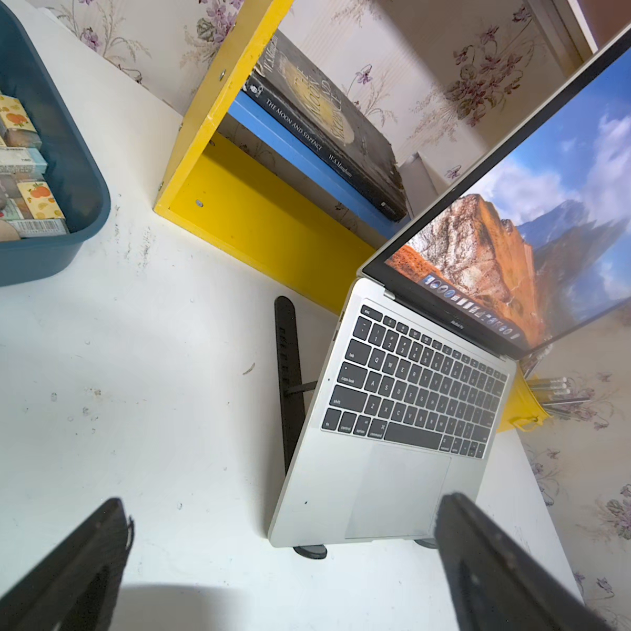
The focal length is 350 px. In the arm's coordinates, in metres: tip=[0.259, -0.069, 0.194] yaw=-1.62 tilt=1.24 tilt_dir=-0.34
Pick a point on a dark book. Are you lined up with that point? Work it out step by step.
Dark book: pixel (288, 86)
Where the gripper would land if it went straight down: (82, 565)
Gap right in the image ≈ 0.025 m
Gap up in the image ≈ 0.349 m
Image right, in the arm's axes = (cos(yaw), sin(yaw)) = (cos(-1.62), sin(-1.62)) = (-0.049, -0.999)
Image up, in the arm's axes = (-sin(yaw), cos(yaw)) = (0.999, -0.049)
Move = gap right × image right + gap up × image up = 0.025 × (-0.049, -0.999) + 0.349 × (0.999, -0.049) = (0.347, -0.042) m
Target = tip + move = (0.259, -0.069) + (0.347, -0.042) = (0.606, -0.111) m
Distance to move = √(0.347² + (-0.042)²) = 0.350 m
Lined up (within 0.02 m)? 0.350 ≥ 0.02, so no
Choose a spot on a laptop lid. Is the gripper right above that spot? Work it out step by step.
Laptop lid: pixel (583, 213)
Where the gripper would land if it went straight down: (82, 565)
Gap right in the image ≈ 0.211 m
Gap up in the image ≈ 0.200 m
Image right, in the arm's axes = (cos(yaw), sin(yaw)) = (cos(-1.62), sin(-1.62)) = (-0.049, -0.999)
Image up, in the arm's axes = (-sin(yaw), cos(yaw)) = (0.999, -0.049)
Move = gap right × image right + gap up × image up = 0.211 × (-0.049, -0.999) + 0.200 × (0.999, -0.049) = (0.189, -0.221) m
Target = tip + move = (0.259, -0.069) + (0.189, -0.221) = (0.448, -0.290) m
Distance to move = √(0.189² + (-0.221)²) = 0.291 m
Lined up (within 0.02 m)? 0.291 ≥ 0.02, so no
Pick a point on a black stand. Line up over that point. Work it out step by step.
Black stand: pixel (288, 358)
Where the gripper would land if it went straight down: (82, 565)
Gap right in the image ≈ 0.152 m
Gap up in the image ≈ 0.187 m
Image right, in the arm's axes = (cos(yaw), sin(yaw)) = (cos(-1.62), sin(-1.62)) = (-0.049, -0.999)
Image up, in the arm's axes = (-sin(yaw), cos(yaw)) = (0.999, -0.049)
Move = gap right × image right + gap up × image up = 0.152 × (-0.049, -0.999) + 0.187 × (0.999, -0.049) = (0.179, -0.161) m
Target = tip + move = (0.259, -0.069) + (0.179, -0.161) = (0.438, -0.230) m
Distance to move = √(0.179² + (-0.161)²) = 0.241 m
Lined up already (within 0.02 m)? 0.241 ≥ 0.02, so no
